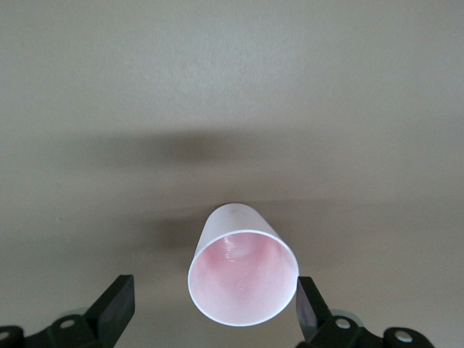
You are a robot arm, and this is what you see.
(1) Q: in the gripper frame, how should the end effector translate to align with the pink cup at (262, 288)?
Solution: right by 3 cm, then down by 3 cm
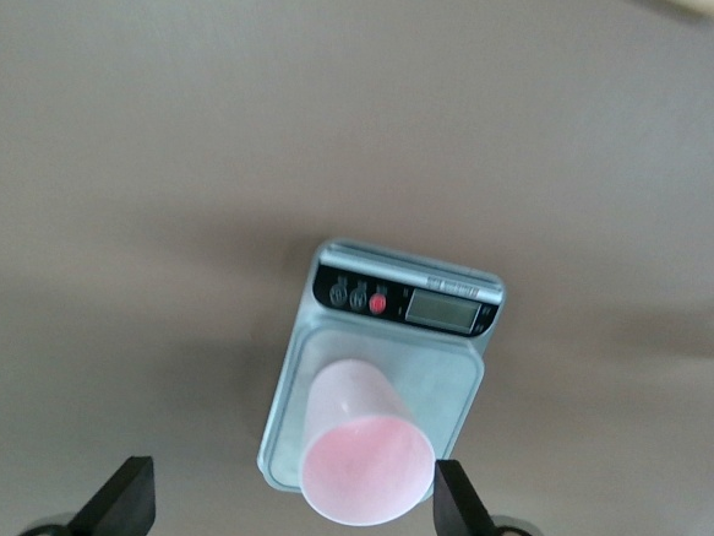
(2) Q: in the gripper frame, how should the end effector translate to align with the scale at (415, 315)?
Solution: right by 8 cm, then up by 3 cm
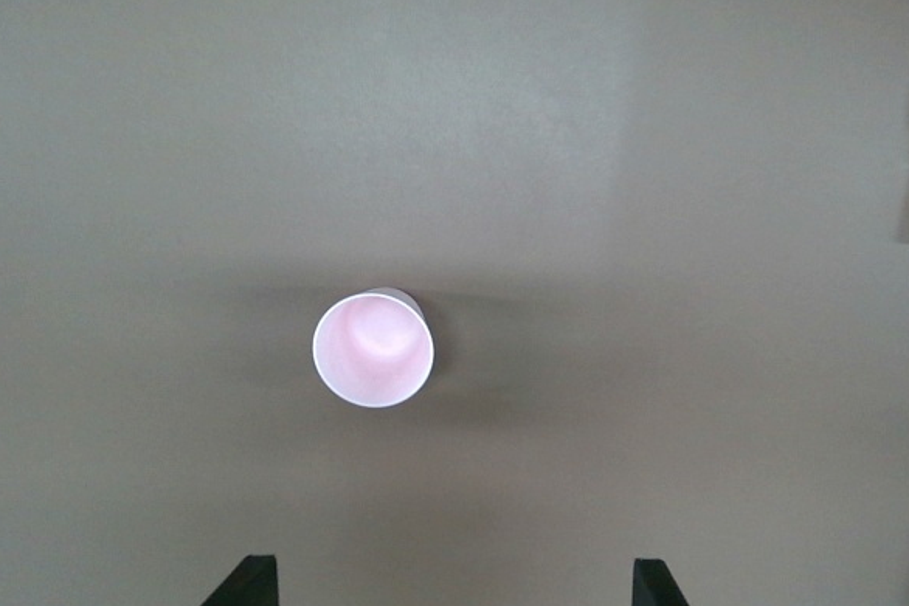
(3) Q: in the gripper frame, how should the end effector translate to align with the pink cup at (373, 341)?
Solution: left by 8 cm, then up by 4 cm
